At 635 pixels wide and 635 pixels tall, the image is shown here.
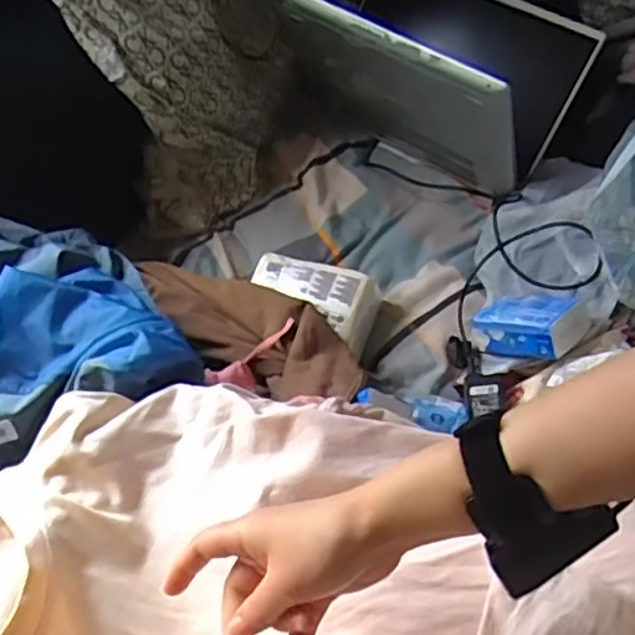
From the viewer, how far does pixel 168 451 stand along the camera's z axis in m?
0.57

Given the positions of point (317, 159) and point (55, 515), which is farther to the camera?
point (317, 159)

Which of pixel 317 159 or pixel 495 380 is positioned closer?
pixel 495 380

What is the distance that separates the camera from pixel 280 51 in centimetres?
96.8

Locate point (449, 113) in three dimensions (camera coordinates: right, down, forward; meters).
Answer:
(0.146, -0.221, 0.818)

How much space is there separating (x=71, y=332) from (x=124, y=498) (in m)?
0.18

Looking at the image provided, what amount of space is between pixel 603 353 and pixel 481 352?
0.402ft

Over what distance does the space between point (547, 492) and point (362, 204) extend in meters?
0.62

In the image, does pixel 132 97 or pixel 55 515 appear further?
pixel 132 97

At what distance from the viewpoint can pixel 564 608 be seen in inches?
16.38

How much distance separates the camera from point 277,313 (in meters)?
0.77

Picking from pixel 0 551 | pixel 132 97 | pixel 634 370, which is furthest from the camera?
pixel 132 97

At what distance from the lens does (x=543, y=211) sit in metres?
0.82

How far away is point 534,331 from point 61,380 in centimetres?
42.7

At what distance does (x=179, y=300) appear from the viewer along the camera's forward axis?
0.82m

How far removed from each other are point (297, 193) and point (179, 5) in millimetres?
243

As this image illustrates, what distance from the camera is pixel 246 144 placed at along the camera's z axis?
929 mm

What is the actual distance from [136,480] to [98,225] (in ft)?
1.49

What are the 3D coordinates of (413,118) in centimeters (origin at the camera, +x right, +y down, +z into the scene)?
(11.5, -23.1, 88.0)

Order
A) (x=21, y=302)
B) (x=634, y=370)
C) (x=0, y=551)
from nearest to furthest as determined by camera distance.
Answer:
(x=634, y=370), (x=0, y=551), (x=21, y=302)

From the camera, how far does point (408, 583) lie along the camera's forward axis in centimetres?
46.3

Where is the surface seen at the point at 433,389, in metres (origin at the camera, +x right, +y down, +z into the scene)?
(0.123, 0.077, 0.756)

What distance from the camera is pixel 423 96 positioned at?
2.704 feet
